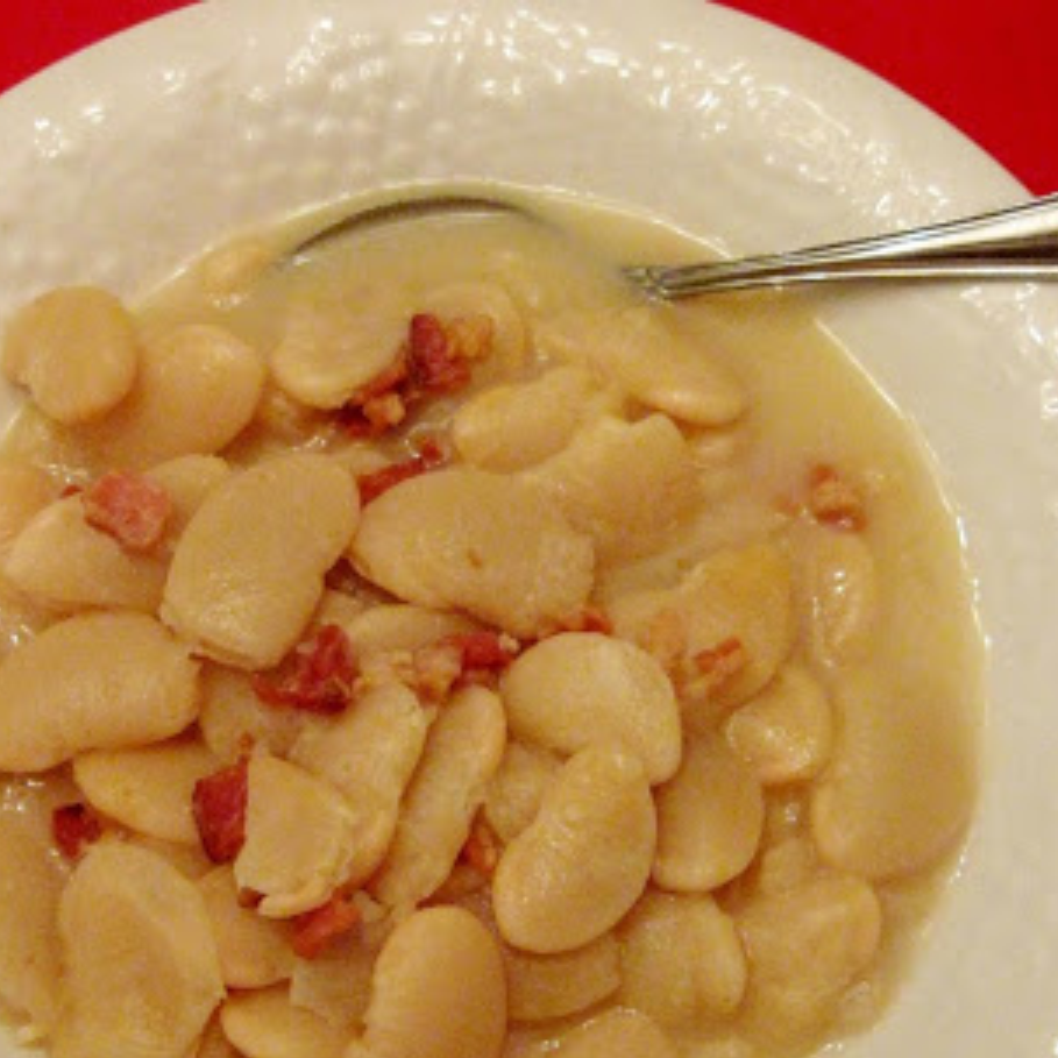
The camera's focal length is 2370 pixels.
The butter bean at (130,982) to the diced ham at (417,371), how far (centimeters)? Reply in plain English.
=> From the butter bean at (130,982) to the diced ham at (417,371) it is 9.2 cm.
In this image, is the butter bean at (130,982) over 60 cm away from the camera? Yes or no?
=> No.
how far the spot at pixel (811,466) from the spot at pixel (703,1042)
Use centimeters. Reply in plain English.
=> The spot at pixel (811,466) and the spot at pixel (703,1042) are 8.1 cm apart.
